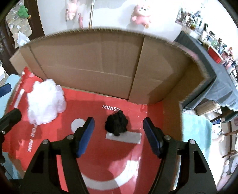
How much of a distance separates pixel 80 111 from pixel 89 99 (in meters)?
0.034

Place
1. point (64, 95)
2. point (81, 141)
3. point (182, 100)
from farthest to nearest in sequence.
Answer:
1. point (64, 95)
2. point (182, 100)
3. point (81, 141)

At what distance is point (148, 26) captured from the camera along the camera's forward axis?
695 millimetres

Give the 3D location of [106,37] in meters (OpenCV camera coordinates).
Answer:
(-0.014, -0.065, 0.088)

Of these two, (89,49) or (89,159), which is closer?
(89,49)

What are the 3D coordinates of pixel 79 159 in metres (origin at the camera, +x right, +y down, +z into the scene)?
(-0.071, 0.117, 0.129)

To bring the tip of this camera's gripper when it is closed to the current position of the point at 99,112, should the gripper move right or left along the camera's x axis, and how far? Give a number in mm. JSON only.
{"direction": "left", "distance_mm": 38}

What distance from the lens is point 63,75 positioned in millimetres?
163

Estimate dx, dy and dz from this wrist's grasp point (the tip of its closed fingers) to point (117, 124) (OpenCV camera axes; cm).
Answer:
(-0.3, 1.0, 1.4)

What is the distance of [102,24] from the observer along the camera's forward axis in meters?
0.761

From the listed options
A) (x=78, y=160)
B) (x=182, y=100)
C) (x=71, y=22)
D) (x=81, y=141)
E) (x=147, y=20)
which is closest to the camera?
(x=81, y=141)

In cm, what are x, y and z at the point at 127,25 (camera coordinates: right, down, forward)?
(9.1, -70.8, 74.2)

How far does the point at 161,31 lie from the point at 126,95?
93.3 cm

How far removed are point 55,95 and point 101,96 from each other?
9.5cm

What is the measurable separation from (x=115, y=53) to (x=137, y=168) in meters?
0.190

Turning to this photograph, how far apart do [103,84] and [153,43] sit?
110 mm

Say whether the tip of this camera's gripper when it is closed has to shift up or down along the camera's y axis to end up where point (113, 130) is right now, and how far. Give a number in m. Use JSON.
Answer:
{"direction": "down", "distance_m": 0.023}

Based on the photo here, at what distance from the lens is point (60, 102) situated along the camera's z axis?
0.150 m

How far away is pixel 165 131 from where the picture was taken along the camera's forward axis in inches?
4.98

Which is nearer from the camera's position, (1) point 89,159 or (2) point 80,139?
(2) point 80,139

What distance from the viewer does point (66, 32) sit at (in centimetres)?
8.3

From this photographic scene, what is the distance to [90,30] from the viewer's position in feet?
0.267

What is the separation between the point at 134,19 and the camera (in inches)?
23.73

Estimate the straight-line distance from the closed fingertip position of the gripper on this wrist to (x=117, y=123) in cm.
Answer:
1.7

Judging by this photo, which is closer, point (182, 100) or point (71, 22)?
point (182, 100)

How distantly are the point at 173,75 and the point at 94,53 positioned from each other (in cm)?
11.2

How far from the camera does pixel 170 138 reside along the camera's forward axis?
0.069 m
